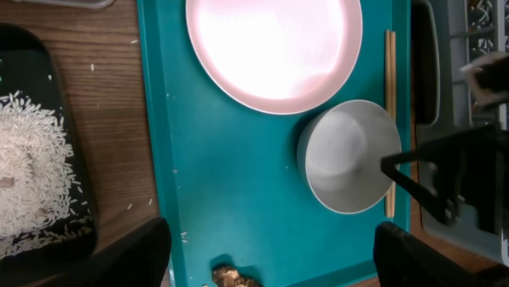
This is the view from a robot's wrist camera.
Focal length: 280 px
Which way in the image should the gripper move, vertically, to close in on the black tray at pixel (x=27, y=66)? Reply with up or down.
up
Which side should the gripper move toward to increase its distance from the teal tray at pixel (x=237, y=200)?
right
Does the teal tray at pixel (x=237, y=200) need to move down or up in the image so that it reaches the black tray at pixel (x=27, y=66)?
up
